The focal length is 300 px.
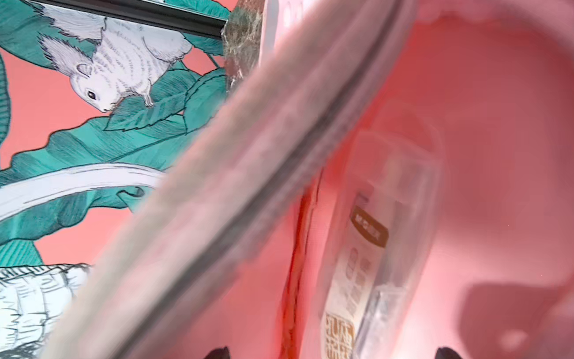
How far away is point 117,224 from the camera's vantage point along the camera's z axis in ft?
1.95

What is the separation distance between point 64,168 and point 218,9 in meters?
0.39

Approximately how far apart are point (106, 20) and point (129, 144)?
215 millimetres

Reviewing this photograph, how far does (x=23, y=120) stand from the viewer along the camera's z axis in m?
0.55

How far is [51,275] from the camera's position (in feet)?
1.80

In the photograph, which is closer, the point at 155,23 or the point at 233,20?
the point at 233,20

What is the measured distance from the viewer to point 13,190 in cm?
53.9

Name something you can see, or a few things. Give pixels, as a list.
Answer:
- clear labelled packet [366,258]

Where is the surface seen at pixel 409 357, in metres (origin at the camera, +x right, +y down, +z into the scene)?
(0.047, 0.064, 0.105)

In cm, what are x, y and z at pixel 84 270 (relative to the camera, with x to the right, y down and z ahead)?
(-34.8, 15.1, 56.8)

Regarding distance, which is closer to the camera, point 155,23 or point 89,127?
point 89,127

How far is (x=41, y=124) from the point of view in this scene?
0.56 metres

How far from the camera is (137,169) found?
2.014 feet

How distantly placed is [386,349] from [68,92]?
653mm

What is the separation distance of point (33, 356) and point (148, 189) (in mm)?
302

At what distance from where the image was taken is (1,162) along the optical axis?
53.6 centimetres

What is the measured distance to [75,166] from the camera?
574 mm

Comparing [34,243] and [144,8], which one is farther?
[144,8]
